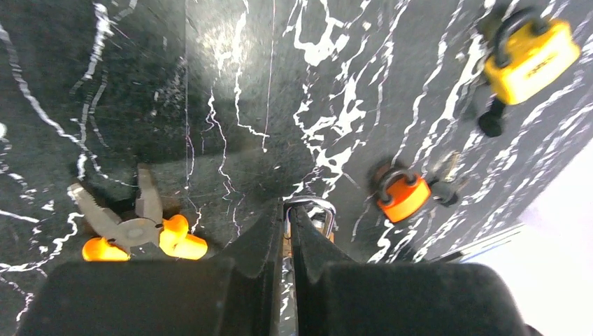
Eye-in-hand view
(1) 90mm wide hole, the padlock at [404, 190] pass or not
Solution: yes
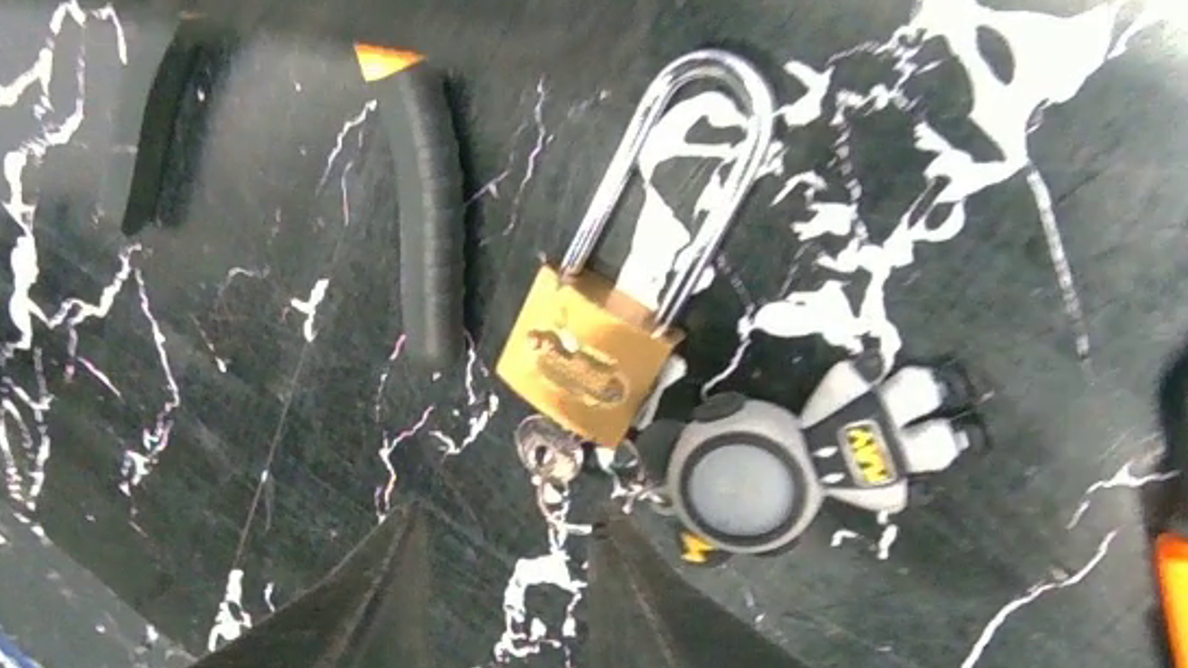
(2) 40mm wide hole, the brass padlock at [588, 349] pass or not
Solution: yes
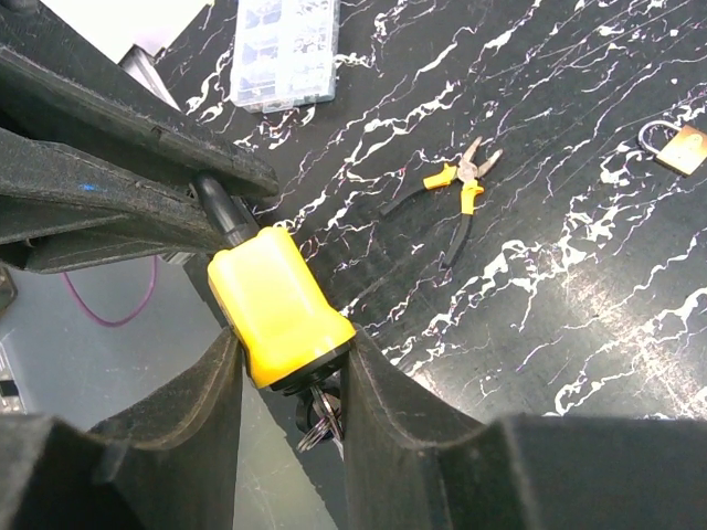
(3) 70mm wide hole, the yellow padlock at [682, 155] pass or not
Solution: yes
